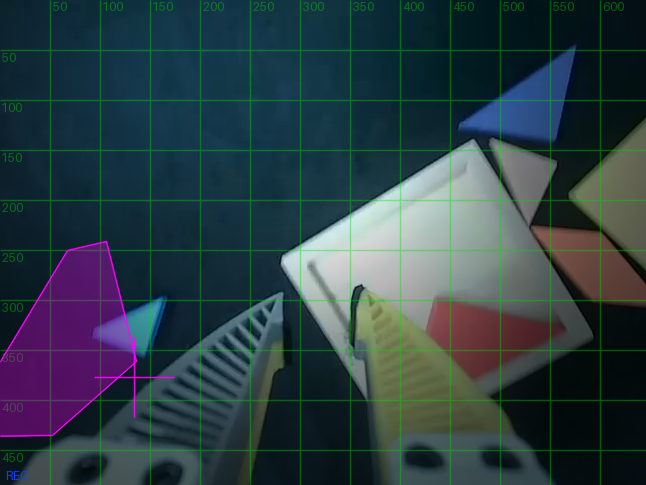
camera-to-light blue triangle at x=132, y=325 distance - 26.4 cm
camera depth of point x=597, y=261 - 23.9 cm
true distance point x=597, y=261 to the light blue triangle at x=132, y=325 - 25.5 cm
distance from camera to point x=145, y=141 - 25.7 cm
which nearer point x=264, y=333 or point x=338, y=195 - point x=264, y=333
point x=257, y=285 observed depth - 26.0 cm
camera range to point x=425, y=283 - 25.0 cm
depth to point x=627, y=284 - 23.9 cm
